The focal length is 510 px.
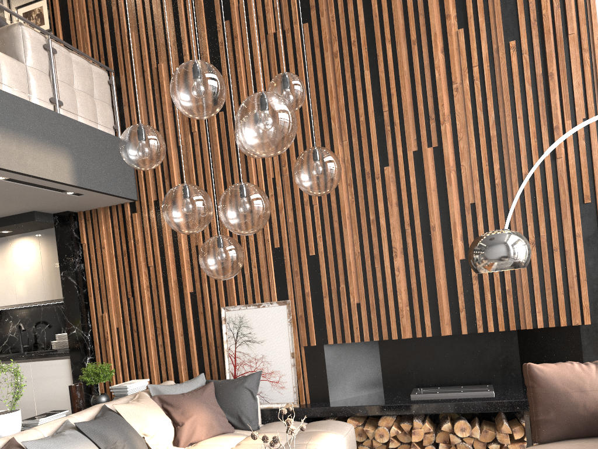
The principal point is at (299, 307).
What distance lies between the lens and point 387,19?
4400 millimetres

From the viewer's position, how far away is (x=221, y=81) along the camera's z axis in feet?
6.53

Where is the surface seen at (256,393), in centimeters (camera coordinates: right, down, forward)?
(-38, 76, 455)

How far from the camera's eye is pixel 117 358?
546cm

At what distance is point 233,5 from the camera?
15.8ft

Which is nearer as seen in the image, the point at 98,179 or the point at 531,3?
the point at 531,3

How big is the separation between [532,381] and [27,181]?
409cm

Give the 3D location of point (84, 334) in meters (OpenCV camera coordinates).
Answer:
(-2.30, 0.28, 5.48)

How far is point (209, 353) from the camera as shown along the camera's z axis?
5143 millimetres

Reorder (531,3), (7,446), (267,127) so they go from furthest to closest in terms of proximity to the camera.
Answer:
(531,3) → (7,446) → (267,127)

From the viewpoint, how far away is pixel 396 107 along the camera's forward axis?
4415 millimetres

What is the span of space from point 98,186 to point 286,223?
1768mm

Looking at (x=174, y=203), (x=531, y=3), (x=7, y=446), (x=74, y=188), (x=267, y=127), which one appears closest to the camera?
(x=267, y=127)

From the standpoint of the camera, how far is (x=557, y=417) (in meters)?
3.15

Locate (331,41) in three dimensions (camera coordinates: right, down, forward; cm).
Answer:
(30, -238, 458)

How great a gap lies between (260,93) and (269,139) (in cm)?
17

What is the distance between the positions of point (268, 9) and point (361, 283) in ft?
8.77

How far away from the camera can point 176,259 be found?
5205 mm

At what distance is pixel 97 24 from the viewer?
532cm

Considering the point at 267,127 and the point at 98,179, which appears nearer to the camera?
the point at 267,127

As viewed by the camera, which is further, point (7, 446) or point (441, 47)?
point (441, 47)

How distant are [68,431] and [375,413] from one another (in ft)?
8.05

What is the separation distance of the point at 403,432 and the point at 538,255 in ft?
6.08
